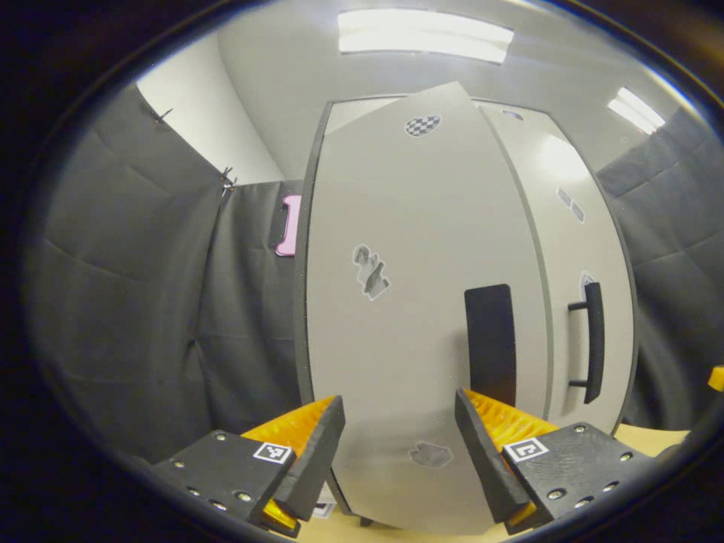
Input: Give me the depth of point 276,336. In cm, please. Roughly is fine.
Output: 82 cm.
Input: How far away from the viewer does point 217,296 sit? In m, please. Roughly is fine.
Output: Close to 0.85 m.
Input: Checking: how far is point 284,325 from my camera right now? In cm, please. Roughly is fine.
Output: Point 284,325 sits about 83 cm away.
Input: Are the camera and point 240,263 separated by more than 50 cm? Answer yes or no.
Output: yes
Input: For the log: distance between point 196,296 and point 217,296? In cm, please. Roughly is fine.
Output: Close to 9 cm.
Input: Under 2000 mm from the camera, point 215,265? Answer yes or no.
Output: yes
